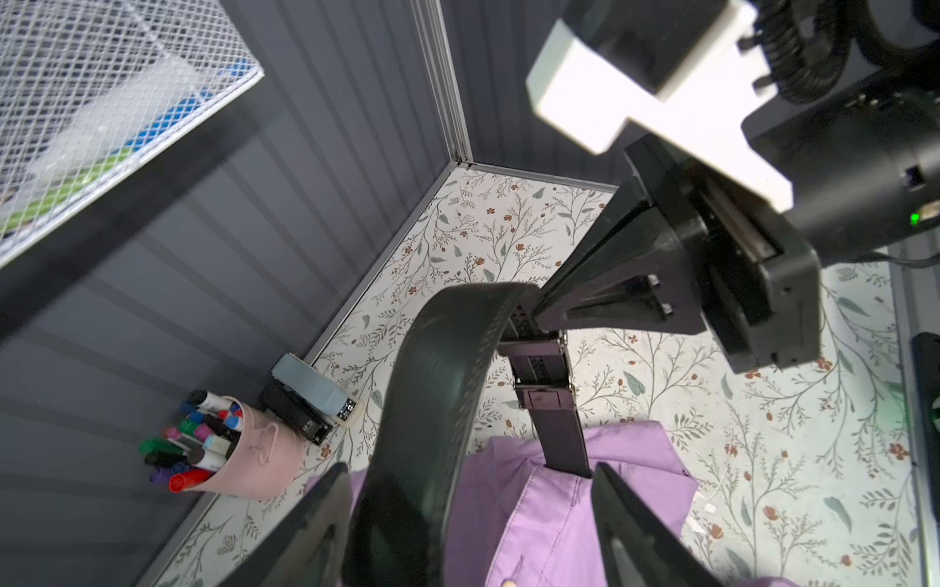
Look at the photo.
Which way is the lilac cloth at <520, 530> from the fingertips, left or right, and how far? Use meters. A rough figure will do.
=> The lateral offset of the lilac cloth at <520, 530> from the gripper fingertips is 0.04 metres right.
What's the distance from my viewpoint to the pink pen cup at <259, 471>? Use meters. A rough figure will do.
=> Looking through the camera, the pink pen cup at <259, 471> is about 0.39 metres away.
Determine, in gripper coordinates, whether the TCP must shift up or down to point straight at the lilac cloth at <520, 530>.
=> For pointing at the lilac cloth at <520, 530>, the required vertical shift in the gripper frame is down.
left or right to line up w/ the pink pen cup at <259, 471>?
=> Relative to the gripper, the pink pen cup at <259, 471> is on the left.
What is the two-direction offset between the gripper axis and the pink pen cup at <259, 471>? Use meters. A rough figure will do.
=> The in-plane displacement from the gripper axis to the pink pen cup at <259, 471> amounts to 0.25 metres left and 0.26 metres down.
